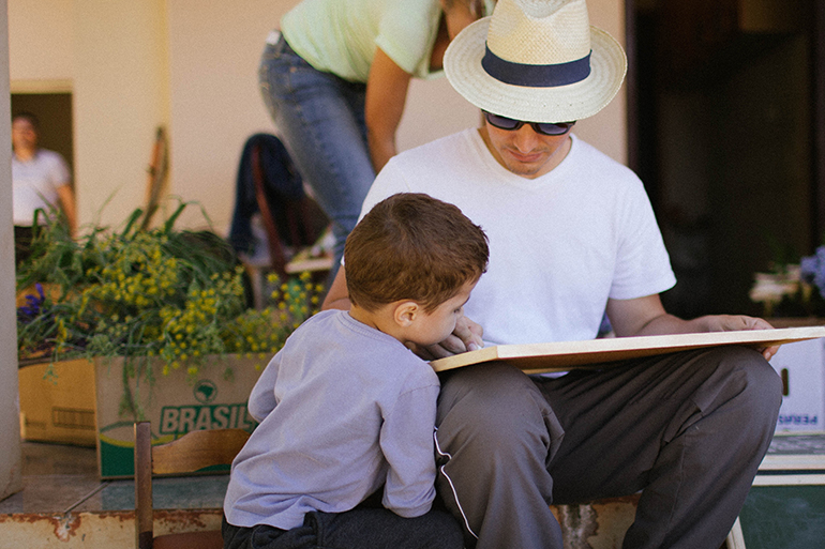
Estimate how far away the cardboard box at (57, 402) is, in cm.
275.4
